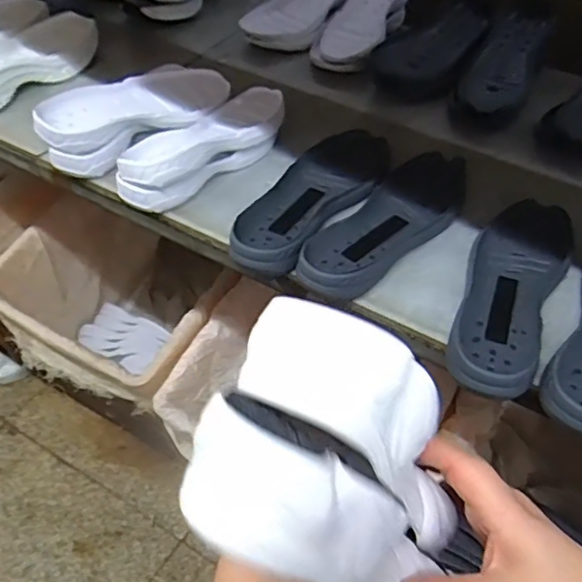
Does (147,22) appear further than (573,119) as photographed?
Yes

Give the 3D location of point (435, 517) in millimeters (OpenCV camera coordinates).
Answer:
(81, 127, 316)

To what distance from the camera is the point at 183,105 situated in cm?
88.6

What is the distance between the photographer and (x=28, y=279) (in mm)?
1374

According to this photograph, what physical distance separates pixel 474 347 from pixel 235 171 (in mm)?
422

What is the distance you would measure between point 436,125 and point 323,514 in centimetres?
79.0

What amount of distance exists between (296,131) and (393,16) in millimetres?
279

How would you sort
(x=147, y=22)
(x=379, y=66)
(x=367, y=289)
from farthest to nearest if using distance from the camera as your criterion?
(x=147, y=22) > (x=379, y=66) > (x=367, y=289)

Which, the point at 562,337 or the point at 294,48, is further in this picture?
the point at 294,48

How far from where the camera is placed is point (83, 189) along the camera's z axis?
0.842 metres

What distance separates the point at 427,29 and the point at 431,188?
44.3cm

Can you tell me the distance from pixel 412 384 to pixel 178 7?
1069 mm

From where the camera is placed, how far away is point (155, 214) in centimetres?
77.6

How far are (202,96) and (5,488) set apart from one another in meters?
1.175

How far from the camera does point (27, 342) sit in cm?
132.4

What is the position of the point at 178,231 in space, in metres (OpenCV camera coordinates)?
(-0.138, -0.072, 0.768)

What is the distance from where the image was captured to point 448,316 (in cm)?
63.0

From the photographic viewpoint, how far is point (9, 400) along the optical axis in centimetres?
171.5

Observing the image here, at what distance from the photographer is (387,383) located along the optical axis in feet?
0.786

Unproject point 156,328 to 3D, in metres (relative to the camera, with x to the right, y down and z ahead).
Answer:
(-0.328, 0.096, 1.495)

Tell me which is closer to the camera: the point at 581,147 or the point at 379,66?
the point at 581,147

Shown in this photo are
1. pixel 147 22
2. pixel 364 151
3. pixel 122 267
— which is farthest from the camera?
pixel 122 267

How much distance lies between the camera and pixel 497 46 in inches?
38.66
